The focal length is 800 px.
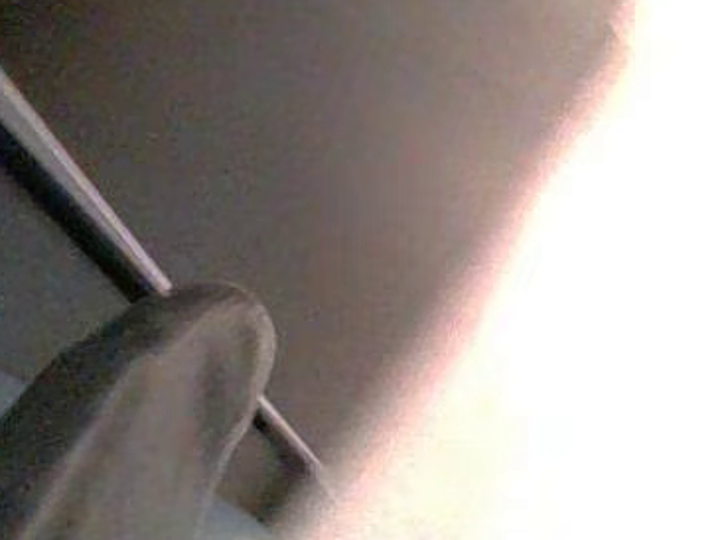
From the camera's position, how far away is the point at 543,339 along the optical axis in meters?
0.755

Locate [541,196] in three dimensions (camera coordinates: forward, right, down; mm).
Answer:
(804, 187, -76)

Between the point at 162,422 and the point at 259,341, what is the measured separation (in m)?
0.031

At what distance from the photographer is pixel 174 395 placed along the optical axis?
7.9 centimetres

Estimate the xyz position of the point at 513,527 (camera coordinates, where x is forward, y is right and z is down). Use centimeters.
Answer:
(69.1, 13.5, 22.5)

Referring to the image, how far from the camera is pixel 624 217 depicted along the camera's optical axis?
2.588 ft

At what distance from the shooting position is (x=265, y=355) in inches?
4.37

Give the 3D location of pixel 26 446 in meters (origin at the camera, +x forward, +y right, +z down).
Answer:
(0.066, -0.026, 0.014)

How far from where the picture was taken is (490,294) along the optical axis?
77.8 cm

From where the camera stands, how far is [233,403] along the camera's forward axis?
98mm

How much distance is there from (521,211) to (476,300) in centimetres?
10.3

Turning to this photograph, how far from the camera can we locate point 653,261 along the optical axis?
77.2 centimetres

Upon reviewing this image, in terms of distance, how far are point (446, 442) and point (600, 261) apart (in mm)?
237

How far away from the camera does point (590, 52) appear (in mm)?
732

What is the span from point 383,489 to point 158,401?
668mm

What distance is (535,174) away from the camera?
2.545ft
